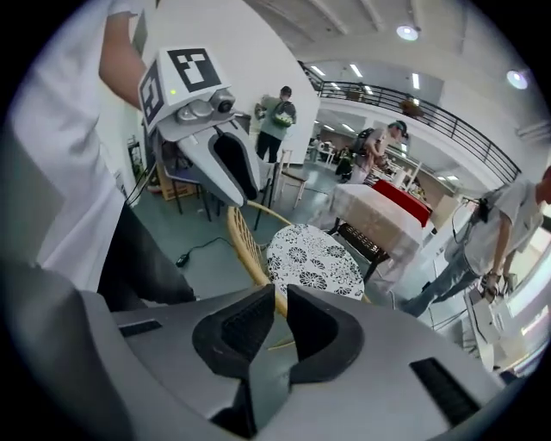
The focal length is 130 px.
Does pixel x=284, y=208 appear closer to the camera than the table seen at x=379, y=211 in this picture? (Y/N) N
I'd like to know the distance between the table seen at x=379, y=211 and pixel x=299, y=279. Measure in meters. Approximately 0.59 meters
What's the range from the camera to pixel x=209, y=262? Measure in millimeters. Approximately 887 millimeters
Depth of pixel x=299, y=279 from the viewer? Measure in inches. Approximately 17 inches
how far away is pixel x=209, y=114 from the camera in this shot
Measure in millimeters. Approximately 107 millimeters
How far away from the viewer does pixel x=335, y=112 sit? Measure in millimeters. Approximately 3738 millimeters
